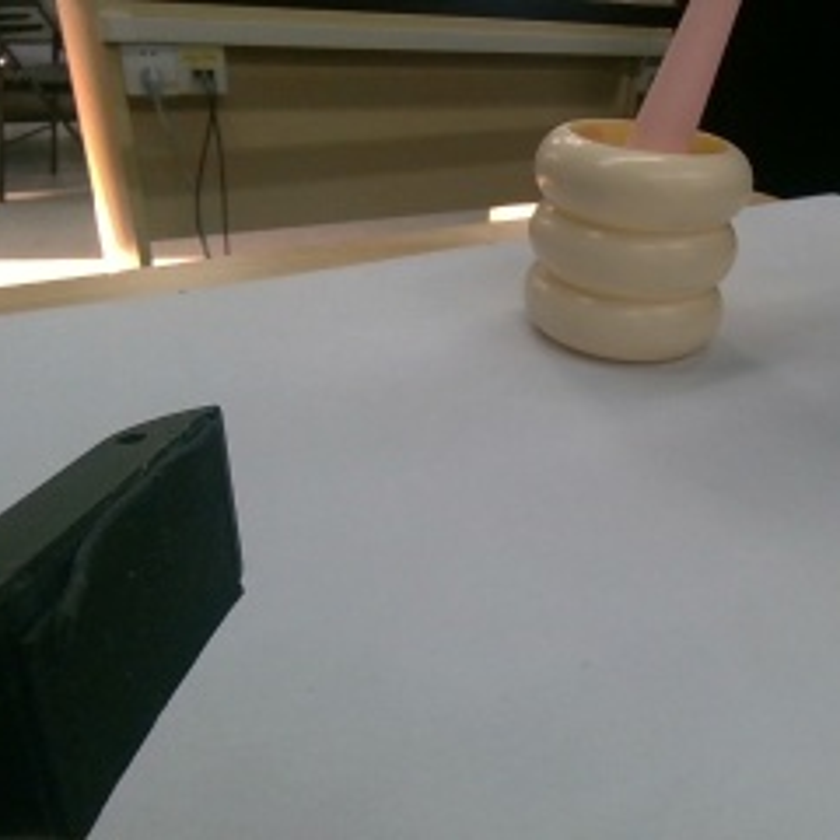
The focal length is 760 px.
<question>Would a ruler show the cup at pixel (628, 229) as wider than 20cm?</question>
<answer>No.</answer>
